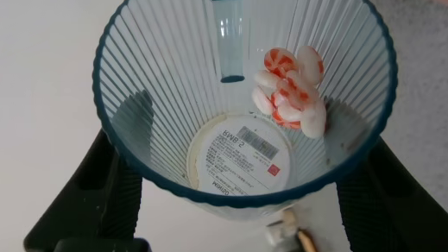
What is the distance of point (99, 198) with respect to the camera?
0.074m

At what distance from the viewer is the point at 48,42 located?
36.4 centimetres

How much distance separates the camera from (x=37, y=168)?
479 mm

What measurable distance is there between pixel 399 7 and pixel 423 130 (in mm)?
126

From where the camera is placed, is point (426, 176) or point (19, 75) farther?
point (19, 75)

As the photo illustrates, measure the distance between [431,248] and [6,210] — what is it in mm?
665

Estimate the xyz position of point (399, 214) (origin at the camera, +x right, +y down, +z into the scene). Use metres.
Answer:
(0.045, 0.023, 0.074)

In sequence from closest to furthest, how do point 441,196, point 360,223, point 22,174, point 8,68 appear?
point 360,223 → point 441,196 → point 8,68 → point 22,174

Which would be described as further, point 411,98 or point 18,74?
point 18,74

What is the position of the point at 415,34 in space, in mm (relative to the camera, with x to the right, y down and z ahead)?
(170, -82, 252)

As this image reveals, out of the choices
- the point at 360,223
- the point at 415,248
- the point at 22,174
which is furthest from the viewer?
the point at 22,174

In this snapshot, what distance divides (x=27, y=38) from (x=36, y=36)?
0.045ft

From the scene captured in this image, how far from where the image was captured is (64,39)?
0.364 meters

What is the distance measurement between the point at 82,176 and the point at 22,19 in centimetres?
38.1

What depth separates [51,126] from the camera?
0.440 m

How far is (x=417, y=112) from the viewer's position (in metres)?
0.287

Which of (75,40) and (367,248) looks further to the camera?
(75,40)

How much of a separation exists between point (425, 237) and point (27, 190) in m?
0.607

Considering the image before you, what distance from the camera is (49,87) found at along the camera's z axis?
0.402 metres

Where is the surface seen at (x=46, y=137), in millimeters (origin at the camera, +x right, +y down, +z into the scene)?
(-296, 19, 450)

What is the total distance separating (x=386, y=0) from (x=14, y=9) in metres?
0.433

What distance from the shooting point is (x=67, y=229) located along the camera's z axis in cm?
6.6

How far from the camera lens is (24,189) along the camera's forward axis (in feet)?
1.637
